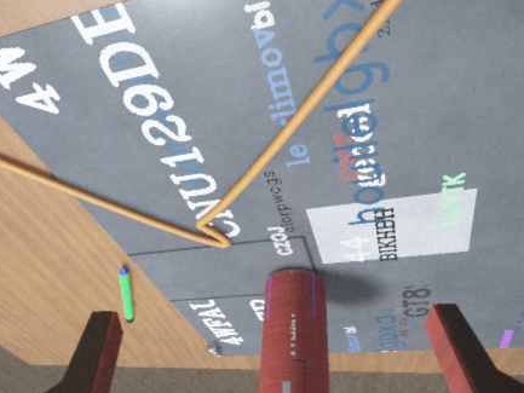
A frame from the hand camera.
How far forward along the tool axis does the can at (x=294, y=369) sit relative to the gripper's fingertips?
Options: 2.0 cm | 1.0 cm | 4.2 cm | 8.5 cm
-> 8.5 cm
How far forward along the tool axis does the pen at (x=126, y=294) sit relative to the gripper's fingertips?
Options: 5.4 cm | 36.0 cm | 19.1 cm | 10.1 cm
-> 19.1 cm
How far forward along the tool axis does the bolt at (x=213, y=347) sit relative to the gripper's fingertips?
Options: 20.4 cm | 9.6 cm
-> 20.4 cm
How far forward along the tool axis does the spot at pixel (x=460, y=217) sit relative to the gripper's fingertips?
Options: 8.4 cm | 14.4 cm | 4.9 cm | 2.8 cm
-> 14.4 cm
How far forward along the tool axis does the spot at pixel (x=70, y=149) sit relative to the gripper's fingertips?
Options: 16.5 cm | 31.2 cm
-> 16.5 cm
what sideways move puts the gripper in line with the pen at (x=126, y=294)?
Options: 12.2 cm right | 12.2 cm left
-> 12.2 cm left
